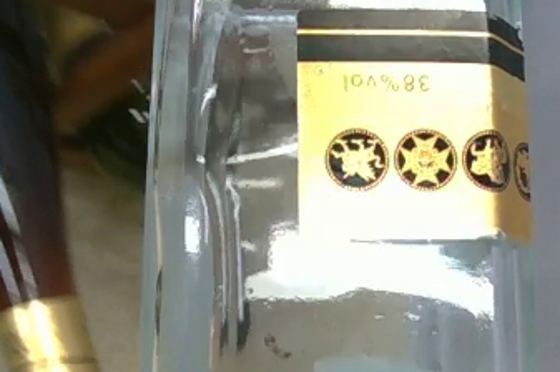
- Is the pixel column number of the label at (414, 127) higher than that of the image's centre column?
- yes
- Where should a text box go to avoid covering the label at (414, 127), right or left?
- left
